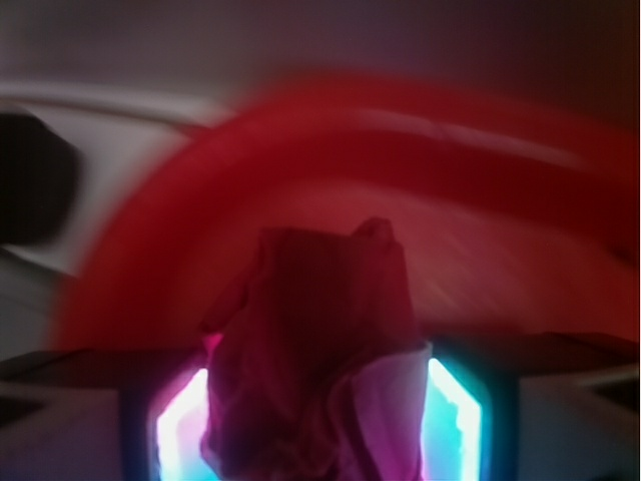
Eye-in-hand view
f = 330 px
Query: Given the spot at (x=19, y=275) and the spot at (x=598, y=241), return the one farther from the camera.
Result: The spot at (x=19, y=275).
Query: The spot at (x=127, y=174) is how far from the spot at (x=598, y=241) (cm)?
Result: 11.5 cm.
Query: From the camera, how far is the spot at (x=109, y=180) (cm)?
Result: 8.7 cm.
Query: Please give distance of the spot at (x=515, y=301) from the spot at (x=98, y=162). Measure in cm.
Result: 10.9 cm.
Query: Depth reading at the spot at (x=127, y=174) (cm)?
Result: 8.6 cm.
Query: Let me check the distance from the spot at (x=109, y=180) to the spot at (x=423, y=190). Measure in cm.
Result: 8.0 cm.
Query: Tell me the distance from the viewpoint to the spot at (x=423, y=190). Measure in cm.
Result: 7.4 cm.
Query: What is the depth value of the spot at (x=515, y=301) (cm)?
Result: 6.9 cm.
